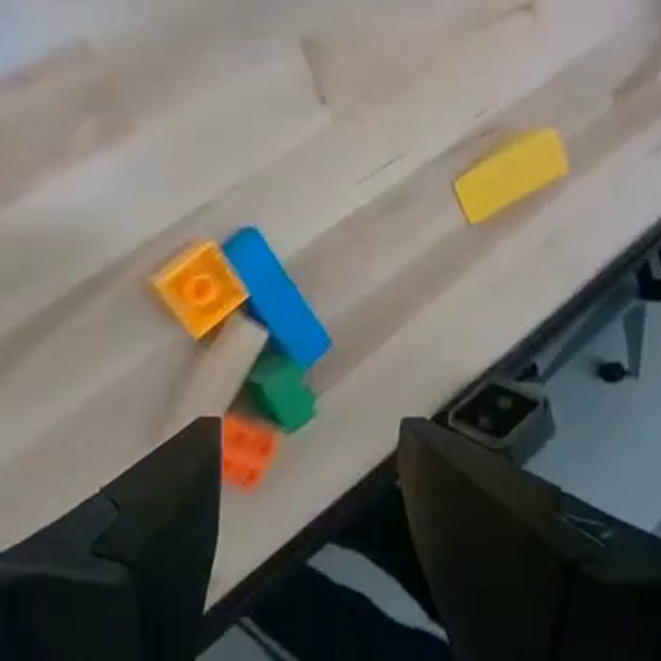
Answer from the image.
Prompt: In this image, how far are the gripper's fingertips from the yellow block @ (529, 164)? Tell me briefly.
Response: Estimated at 30.1 centimeters.

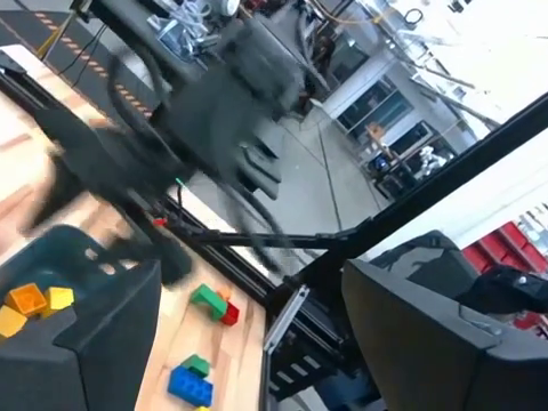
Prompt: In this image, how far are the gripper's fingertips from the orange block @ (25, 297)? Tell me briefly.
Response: Estimated at 40.2 centimeters.

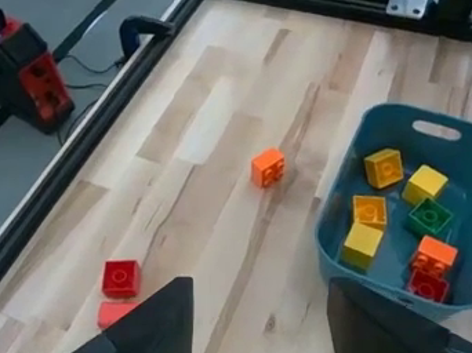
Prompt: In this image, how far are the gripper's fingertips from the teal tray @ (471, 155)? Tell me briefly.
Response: Estimated at 43.0 centimeters.

